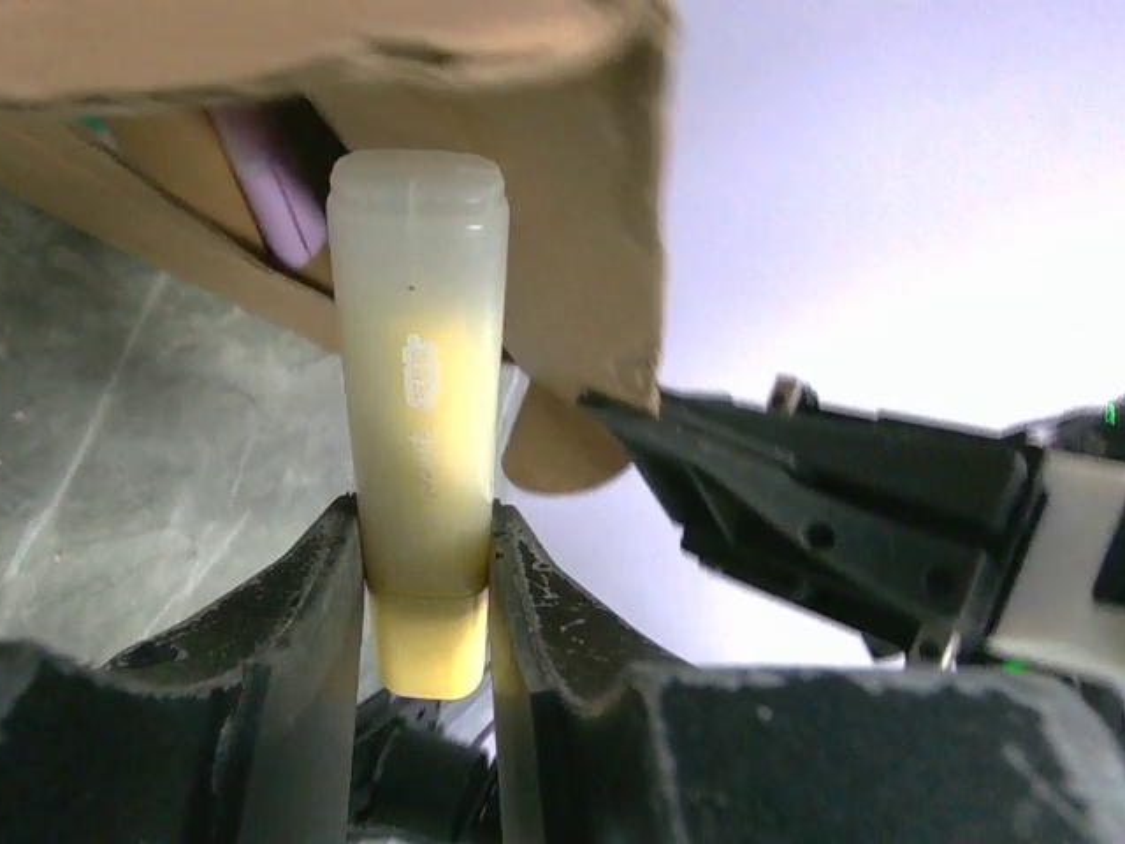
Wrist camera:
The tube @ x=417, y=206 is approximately 2.2 cm in width.
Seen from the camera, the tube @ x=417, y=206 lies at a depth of 9.3 cm.
